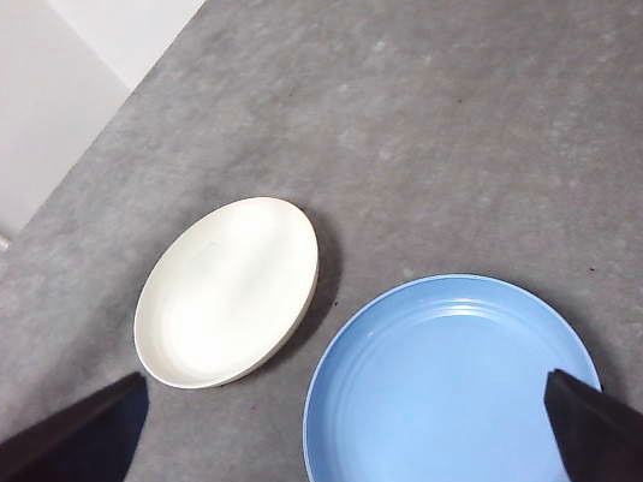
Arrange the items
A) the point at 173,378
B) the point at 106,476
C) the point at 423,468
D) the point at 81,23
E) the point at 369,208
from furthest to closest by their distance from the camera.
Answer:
1. the point at 81,23
2. the point at 369,208
3. the point at 173,378
4. the point at 423,468
5. the point at 106,476

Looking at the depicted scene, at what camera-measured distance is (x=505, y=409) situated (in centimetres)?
35.0

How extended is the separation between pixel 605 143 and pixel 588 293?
0.453 feet

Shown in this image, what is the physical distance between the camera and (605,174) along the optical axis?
16.47 inches

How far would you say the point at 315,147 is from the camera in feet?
1.976

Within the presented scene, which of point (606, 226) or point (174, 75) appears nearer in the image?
point (606, 226)

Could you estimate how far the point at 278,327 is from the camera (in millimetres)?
469

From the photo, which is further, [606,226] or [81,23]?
[81,23]

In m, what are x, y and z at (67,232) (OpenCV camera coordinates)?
(-0.334, -0.011, 0.735)

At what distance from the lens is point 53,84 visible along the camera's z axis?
1389mm

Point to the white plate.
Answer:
(230,289)

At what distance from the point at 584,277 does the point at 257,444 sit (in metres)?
0.277

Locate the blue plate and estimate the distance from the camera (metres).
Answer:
(439, 410), 0.368 metres

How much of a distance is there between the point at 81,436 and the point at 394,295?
327 millimetres

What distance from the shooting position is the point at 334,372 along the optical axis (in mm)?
405

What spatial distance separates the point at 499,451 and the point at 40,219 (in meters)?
0.698

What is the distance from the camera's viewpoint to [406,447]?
14.29 inches

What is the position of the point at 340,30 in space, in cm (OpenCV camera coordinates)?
(2.5, -27.1, 71.0)

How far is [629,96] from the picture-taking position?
1.471 ft

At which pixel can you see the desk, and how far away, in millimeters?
(493, 115), 507 millimeters
